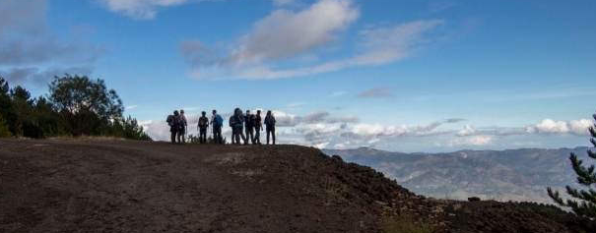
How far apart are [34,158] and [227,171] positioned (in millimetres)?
5702

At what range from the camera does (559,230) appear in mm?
14218

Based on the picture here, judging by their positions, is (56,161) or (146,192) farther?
(56,161)

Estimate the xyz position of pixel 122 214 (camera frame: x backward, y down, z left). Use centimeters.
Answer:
(-1029, 200, 356)

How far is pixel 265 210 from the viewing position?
10818mm

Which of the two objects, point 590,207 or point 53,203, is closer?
point 53,203

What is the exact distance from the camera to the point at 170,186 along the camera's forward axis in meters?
12.6

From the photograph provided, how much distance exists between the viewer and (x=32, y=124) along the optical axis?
4190cm

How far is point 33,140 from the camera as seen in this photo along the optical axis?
854 inches

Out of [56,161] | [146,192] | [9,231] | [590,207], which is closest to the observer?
[9,231]

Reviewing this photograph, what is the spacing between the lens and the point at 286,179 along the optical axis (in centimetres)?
1321

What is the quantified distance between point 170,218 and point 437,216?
6.77 m

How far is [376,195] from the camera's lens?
1422cm

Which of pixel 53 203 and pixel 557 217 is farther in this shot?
pixel 557 217

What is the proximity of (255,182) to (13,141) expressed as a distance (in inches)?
434

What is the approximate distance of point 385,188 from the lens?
49.9ft

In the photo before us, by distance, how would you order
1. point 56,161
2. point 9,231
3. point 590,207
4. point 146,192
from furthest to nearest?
point 590,207 → point 56,161 → point 146,192 → point 9,231

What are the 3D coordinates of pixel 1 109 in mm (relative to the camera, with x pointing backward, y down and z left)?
(-46240, -624, 27017)

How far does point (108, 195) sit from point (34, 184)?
6.86 ft

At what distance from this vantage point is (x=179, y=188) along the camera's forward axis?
40.7 ft

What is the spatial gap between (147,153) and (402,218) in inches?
388

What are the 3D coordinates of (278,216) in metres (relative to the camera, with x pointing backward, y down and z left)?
(-10.45, 2.08, 0.41)

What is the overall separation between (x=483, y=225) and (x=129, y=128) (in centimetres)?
2402
